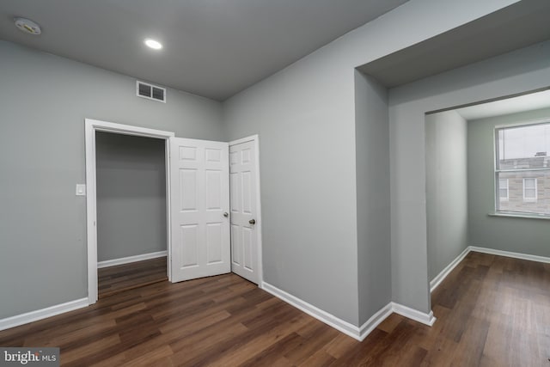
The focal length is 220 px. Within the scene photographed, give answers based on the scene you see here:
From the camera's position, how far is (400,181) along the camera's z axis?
2510 mm

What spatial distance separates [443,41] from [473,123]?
406 cm

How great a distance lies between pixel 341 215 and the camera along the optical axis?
2227mm

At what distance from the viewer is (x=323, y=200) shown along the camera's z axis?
240 cm

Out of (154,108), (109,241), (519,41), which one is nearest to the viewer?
(519,41)

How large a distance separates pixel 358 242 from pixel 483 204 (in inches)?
168

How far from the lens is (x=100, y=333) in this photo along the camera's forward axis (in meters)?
2.18

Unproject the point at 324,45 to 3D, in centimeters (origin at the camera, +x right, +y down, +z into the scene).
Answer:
(52, -145, 236)

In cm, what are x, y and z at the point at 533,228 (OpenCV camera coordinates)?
(465, 80, 404)

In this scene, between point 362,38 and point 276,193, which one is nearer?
point 362,38

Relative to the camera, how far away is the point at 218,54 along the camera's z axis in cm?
253

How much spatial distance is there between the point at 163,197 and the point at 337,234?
3922 mm

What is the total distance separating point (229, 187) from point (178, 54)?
1985 mm

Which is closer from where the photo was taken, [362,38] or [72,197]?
[362,38]

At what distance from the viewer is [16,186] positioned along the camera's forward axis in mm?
2328

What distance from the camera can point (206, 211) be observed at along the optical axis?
11.7 feet

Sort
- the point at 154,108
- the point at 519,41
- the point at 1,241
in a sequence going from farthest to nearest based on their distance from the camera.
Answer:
the point at 154,108 → the point at 1,241 → the point at 519,41

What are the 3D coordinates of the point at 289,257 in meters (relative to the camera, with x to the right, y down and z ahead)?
(0.18, 0.92, 2.79)

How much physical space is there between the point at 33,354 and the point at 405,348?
3202mm

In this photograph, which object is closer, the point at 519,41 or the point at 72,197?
the point at 519,41

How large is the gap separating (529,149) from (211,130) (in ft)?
18.9

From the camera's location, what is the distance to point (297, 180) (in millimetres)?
2674

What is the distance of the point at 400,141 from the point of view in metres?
2.51
